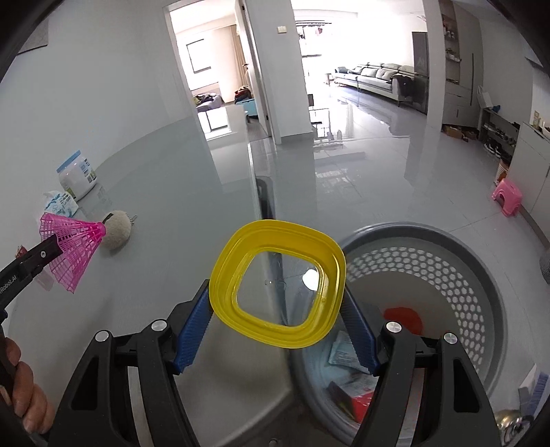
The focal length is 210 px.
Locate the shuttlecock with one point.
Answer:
(74, 248)

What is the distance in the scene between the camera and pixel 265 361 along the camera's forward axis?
5.77 inches

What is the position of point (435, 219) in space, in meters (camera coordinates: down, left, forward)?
(-0.107, -1.102, 1.161)

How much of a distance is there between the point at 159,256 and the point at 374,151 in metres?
2.220

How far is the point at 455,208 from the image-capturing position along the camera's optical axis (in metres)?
1.183

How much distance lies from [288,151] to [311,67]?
4888mm

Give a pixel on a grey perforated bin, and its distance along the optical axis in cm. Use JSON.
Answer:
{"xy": [447, 261], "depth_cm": 21.7}

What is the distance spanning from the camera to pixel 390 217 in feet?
4.100

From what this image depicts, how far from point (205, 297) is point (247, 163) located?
321mm

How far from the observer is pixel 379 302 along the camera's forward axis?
332 millimetres

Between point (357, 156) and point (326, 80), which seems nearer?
point (357, 156)

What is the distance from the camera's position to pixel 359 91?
4.301m

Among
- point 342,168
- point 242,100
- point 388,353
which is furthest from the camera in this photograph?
point 242,100

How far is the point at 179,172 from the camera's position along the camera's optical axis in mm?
420

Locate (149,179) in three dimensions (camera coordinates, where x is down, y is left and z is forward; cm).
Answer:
(-13.5, 30.9, 43.6)

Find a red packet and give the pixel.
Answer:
(361, 402)

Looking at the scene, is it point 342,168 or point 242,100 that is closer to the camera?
point 342,168

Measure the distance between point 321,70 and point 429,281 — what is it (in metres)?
6.889

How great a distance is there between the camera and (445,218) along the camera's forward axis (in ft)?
3.767

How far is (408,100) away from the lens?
2.974 meters
